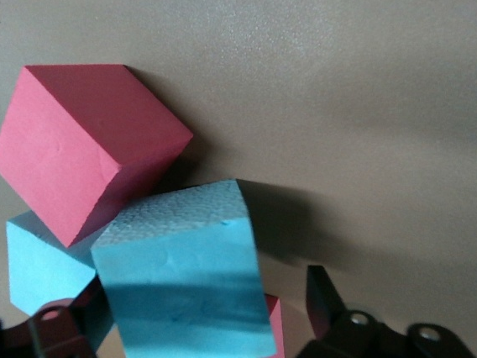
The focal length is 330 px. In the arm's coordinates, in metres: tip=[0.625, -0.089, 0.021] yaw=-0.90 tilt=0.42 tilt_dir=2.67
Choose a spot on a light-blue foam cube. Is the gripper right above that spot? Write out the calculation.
Light-blue foam cube: pixel (180, 286)
Where the gripper would land: (215, 283)
Offset right in the picture ≈ 0.003 m
Offset up in the picture ≈ 0.023 m
Picture right, in the arm's axes = (cos(yaw), sin(yaw)) = (cos(-0.90), sin(-0.90)) = (0.622, -0.783)
Picture up, in the arm's axes = (-sin(yaw), cos(yaw)) = (0.783, 0.622)
Move = offset right × picture right + offset up × picture up = 0.003 × (0.622, -0.783) + 0.023 × (0.783, 0.622) = (0.020, 0.012) m
Goal = tip + move = (0.625, -0.089) + (0.020, 0.012) = (0.645, -0.077) m
Length of the move = √(0.020² + 0.012²) = 0.023 m
Lined up (within 0.02 m)? 0.023 ≥ 0.02, so no
